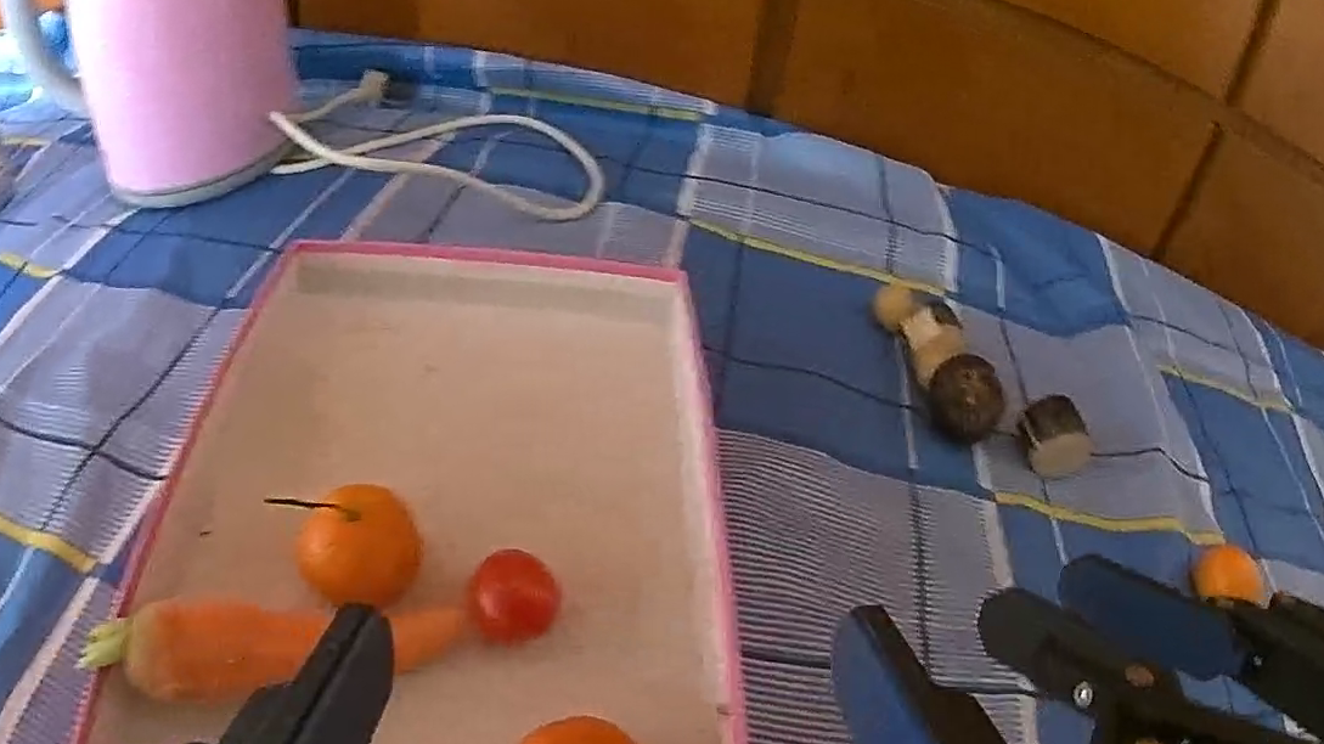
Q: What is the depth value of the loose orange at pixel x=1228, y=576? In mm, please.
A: 266 mm.
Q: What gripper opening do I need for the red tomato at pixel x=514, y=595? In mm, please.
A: 29 mm.
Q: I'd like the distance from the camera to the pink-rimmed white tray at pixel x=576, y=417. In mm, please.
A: 310 mm.
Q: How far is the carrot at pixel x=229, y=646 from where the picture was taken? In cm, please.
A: 18.1 cm.
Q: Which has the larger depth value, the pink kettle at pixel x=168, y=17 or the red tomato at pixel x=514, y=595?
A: The pink kettle.
